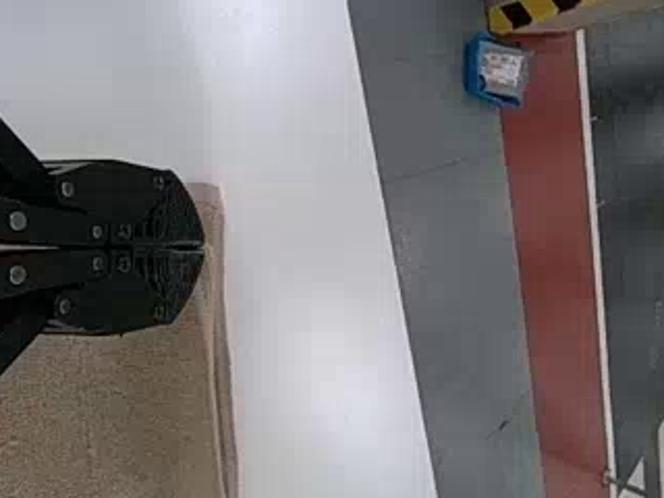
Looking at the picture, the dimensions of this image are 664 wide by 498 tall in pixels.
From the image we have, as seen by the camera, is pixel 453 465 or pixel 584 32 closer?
pixel 453 465

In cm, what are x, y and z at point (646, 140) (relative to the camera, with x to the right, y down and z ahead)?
(228.4, -79.2, 312.7)

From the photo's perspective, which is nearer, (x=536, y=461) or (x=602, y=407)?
(x=536, y=461)

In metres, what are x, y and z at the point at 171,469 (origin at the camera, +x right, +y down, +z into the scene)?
(-0.100, 0.138, 0.283)

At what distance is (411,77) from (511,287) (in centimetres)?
106.6

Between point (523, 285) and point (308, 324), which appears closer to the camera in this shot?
point (308, 324)

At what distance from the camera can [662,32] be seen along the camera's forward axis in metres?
3.272

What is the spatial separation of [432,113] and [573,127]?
1.211 meters

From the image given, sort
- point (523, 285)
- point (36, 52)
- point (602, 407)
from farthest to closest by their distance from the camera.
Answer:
point (602, 407) > point (523, 285) > point (36, 52)

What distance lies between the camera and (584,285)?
254.1cm

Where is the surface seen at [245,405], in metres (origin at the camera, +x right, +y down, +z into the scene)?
(-0.063, 0.116, 0.337)

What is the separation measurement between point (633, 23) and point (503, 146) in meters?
1.892

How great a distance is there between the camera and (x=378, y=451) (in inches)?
16.71

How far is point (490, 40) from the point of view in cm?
177.6

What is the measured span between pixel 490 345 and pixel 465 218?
1.944 ft

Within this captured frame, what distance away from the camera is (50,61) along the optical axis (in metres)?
0.255

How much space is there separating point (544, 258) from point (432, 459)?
115.0cm

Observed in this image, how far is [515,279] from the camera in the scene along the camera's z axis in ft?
6.754

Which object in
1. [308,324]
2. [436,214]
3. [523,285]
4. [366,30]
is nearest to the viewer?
[308,324]

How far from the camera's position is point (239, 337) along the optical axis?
331 millimetres

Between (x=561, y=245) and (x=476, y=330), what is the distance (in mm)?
859

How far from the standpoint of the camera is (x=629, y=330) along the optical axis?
10.013 feet

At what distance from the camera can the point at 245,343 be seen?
33.5 centimetres
